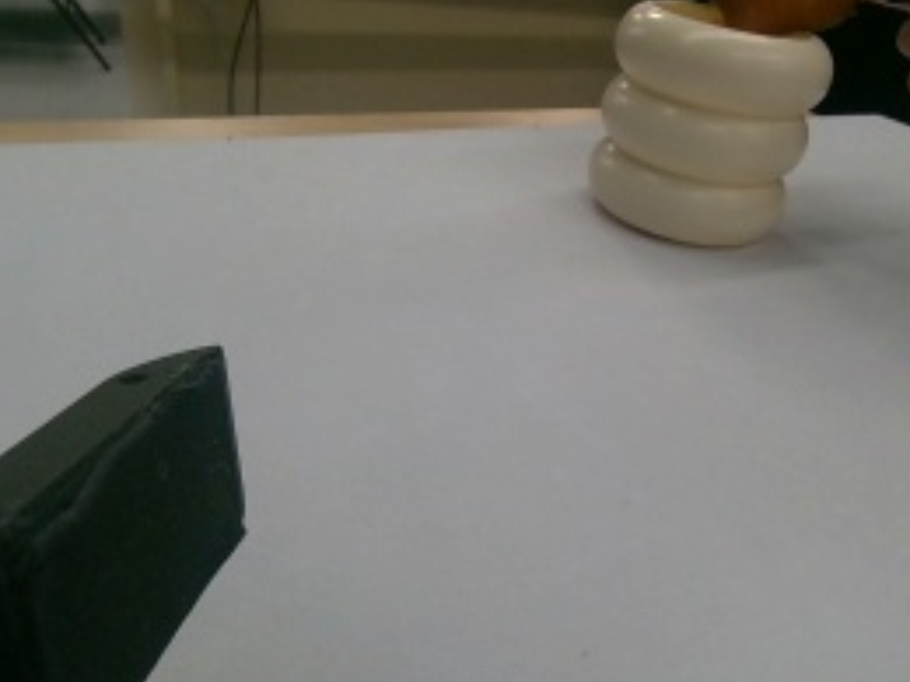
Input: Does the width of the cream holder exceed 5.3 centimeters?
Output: yes
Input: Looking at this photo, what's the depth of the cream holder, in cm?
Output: The cream holder sits about 33.2 centimeters away.
